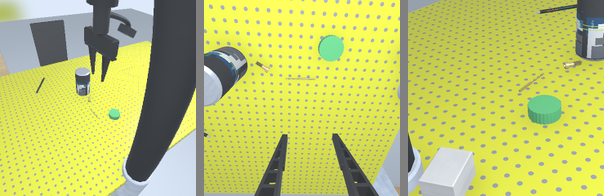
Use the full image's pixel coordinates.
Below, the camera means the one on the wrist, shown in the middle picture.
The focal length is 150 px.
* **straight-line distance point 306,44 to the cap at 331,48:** 0.049 metres
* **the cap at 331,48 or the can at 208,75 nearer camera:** the can
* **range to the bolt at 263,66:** 0.296 metres
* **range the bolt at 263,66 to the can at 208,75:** 0.122 metres
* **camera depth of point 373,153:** 0.434 metres
